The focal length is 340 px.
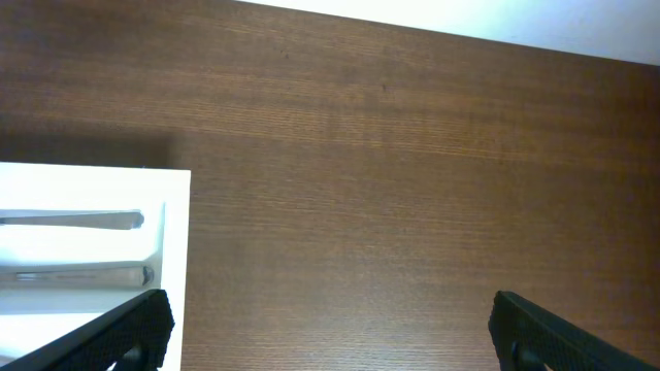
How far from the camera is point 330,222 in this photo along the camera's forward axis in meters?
0.343

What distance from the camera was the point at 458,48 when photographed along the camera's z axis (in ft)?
1.300

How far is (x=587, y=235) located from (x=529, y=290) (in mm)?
102

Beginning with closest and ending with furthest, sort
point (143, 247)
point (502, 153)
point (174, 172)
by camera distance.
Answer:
point (174, 172)
point (143, 247)
point (502, 153)

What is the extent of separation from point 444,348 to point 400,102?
0.267 meters

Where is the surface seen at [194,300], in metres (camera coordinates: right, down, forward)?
(-0.124, 0.109, 0.312)

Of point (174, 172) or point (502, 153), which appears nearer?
point (174, 172)

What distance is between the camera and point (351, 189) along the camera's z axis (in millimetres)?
352

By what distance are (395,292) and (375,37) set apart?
281 millimetres

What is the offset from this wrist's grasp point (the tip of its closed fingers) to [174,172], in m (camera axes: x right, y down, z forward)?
(-0.126, -0.044, 0.181)

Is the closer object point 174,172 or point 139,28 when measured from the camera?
point 174,172

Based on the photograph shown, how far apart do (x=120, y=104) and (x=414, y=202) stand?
12.39 inches

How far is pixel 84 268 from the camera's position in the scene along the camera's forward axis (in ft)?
0.980

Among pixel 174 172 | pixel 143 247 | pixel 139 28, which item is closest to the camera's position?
pixel 174 172

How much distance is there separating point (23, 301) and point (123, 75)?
22.3cm

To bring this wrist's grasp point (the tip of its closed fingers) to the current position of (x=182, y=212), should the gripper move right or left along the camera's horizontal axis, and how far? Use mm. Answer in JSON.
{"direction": "left", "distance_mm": 122}

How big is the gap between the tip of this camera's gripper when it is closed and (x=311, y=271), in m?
0.245

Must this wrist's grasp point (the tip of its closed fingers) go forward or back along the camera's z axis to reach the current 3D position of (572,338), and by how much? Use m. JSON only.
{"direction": "back", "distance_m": 0.029}

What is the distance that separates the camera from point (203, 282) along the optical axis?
31.6cm

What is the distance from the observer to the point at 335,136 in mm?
357

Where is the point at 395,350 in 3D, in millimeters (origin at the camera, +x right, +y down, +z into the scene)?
(69, 168, 335)

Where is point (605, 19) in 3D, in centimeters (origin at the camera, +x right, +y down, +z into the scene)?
(30.1, -17.8, 35.8)

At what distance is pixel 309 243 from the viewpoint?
0.337 meters

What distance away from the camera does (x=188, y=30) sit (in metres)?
0.347

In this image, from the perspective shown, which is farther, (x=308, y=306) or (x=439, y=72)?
(x=439, y=72)

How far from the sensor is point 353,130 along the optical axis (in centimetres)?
36.1

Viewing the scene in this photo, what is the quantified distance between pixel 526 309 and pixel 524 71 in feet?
1.367
